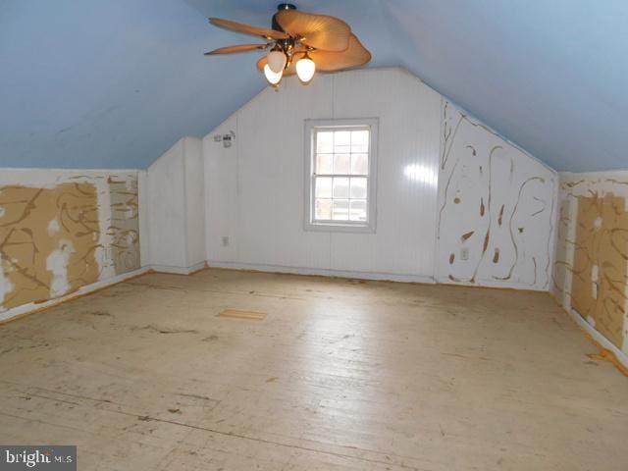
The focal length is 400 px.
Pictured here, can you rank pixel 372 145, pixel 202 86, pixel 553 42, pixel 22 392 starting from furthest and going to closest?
pixel 372 145 > pixel 202 86 > pixel 22 392 > pixel 553 42

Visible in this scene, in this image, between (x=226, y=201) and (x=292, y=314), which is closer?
(x=292, y=314)

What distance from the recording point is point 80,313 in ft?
12.1

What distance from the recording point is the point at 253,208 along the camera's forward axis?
5320 mm

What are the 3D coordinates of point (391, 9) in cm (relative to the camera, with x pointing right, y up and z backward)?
(55, 161, -286)

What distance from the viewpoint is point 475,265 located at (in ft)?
15.4

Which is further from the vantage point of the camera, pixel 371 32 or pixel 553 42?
pixel 371 32

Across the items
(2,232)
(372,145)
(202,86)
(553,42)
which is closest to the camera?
(553,42)

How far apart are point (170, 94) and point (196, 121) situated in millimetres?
924

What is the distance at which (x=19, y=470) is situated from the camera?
178 cm

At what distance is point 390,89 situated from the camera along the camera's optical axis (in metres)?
4.70

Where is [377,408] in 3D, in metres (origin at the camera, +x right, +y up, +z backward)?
(0.35, -0.97, -2.24)

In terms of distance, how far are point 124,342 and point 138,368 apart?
1.63ft

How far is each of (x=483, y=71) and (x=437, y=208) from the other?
6.80 ft

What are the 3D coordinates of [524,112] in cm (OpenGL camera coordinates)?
(161, 94, -307)

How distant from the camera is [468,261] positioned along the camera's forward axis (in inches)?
185

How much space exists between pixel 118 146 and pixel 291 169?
200 cm

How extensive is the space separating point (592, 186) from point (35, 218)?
16.1ft

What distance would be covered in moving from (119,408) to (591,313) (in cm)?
353

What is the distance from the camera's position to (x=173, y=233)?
520cm

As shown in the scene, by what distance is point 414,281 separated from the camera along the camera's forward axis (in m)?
4.88

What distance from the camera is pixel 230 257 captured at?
5508mm

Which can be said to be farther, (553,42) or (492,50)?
(492,50)
